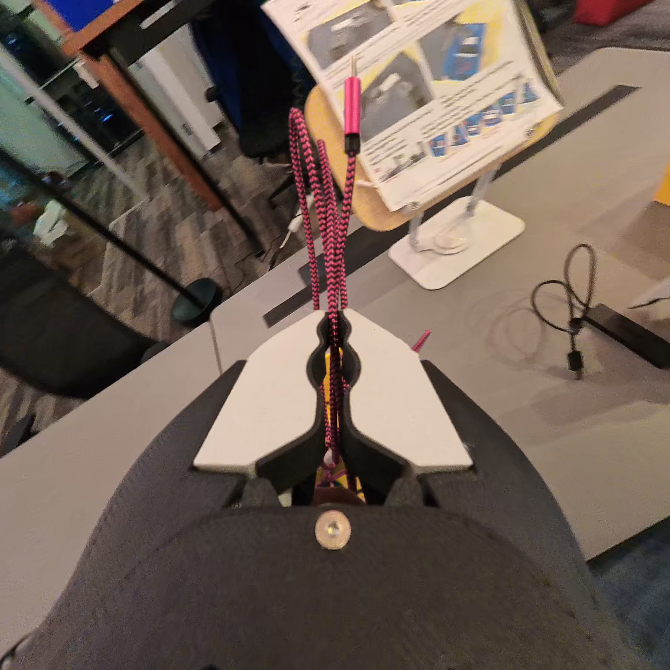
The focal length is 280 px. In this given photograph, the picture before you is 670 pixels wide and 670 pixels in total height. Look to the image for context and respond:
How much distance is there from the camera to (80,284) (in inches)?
118.19

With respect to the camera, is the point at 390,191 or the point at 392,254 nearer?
the point at 390,191

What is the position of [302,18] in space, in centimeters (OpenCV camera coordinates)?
(-5.0, -48.7, 43.3)

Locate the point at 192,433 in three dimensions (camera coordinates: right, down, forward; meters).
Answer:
(-0.036, 0.024, 0.070)

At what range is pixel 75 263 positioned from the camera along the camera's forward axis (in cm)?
318.3

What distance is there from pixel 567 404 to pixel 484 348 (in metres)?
0.129

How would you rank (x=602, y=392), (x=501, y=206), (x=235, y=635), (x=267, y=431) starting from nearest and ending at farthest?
(x=235, y=635) → (x=267, y=431) → (x=602, y=392) → (x=501, y=206)

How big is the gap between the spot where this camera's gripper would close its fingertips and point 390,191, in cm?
36.3

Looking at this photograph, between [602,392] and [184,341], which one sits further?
[184,341]

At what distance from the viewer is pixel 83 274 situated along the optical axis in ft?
10.166

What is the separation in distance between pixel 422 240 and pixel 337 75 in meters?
0.326

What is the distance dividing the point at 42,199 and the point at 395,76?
5.944m

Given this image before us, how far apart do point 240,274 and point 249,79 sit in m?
1.162

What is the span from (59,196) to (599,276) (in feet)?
6.391

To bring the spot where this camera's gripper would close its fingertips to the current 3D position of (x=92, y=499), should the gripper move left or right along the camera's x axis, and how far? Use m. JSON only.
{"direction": "left", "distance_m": 0.542}

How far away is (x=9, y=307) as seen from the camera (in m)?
0.853

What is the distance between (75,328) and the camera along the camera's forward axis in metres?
0.914

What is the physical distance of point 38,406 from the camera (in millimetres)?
2213

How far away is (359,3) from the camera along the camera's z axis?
1.361ft

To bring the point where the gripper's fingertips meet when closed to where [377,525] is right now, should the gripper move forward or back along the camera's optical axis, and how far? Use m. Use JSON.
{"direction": "back", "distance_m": 0.093}

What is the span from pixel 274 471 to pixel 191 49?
4.618m

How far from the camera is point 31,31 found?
404.6 centimetres

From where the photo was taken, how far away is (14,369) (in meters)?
0.964

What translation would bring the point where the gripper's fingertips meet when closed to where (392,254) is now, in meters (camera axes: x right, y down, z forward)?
(0.128, -0.171, 0.487)

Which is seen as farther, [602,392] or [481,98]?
[481,98]

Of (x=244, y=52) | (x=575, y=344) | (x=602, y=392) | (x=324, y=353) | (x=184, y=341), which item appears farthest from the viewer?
(x=244, y=52)

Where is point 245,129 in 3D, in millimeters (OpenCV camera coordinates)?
(-563, -1293, 1767)
